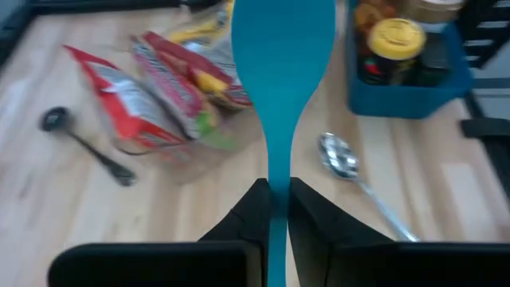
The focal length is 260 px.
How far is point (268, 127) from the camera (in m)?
0.094
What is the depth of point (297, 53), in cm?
8.7
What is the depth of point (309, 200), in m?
0.082
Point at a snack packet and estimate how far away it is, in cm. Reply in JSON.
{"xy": [142, 124], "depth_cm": 23.3}
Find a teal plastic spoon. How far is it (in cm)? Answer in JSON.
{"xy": [282, 28], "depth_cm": 8.4}
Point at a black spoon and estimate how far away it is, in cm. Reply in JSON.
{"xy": [56, 120], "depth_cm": 36.1}
